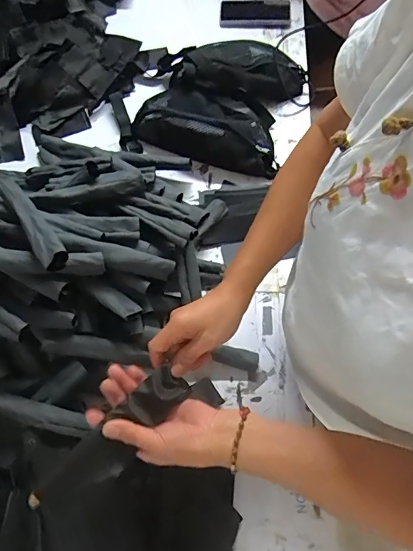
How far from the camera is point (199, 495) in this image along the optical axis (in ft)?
1.948

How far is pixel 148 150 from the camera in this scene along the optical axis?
33.65 inches

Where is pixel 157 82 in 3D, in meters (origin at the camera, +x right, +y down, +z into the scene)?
(-0.111, -0.434, 0.949)

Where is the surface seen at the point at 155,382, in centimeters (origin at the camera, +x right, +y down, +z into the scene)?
(-5.8, 12.1, 47.8)

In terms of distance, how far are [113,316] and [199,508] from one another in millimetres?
299

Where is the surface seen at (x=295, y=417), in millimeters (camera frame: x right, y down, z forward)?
(139, 220, 657)

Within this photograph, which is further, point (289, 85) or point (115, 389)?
point (289, 85)

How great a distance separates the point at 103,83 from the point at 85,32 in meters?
0.133

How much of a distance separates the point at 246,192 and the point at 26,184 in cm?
43.6

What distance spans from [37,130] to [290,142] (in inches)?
21.03

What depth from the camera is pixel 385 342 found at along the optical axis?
10.71 inches

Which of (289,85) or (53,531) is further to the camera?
(289,85)

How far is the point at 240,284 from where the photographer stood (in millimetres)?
491

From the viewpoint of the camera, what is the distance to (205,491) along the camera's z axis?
1.962 feet

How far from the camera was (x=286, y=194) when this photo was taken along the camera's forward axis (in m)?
0.495

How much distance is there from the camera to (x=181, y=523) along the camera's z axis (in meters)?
0.572

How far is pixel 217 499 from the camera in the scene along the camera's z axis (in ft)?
1.967

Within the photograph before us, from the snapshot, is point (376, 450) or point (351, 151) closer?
point (351, 151)

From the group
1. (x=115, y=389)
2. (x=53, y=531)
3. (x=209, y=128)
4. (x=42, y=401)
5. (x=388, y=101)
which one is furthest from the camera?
(x=209, y=128)

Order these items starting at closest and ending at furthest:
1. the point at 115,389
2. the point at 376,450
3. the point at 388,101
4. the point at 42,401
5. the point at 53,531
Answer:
the point at 388,101 < the point at 376,450 < the point at 115,389 < the point at 53,531 < the point at 42,401

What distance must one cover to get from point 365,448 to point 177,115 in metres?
0.709

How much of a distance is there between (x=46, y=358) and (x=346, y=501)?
17.36 inches

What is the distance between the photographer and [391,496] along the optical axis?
0.362m
